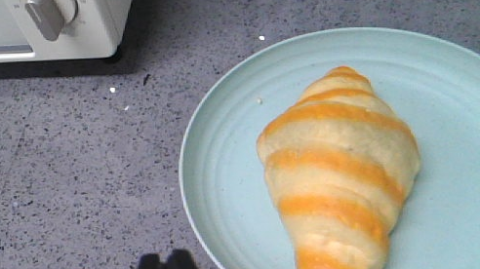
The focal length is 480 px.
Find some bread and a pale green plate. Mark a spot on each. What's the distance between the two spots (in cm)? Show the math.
Bread: at (340, 183), depth ≈ 23.6 cm
Pale green plate: at (226, 170), depth ≈ 30.1 cm
Offset in the image plane ≈ 4.9 cm
Depth offset = 30.1 - 23.6 = 6.5 cm
Distance = √(offset in the image plane² + depth offset²) = √(4.9² + 6.5²) = 8.1 cm
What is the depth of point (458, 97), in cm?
29.3
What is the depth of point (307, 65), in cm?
32.8
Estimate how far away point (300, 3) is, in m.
0.381
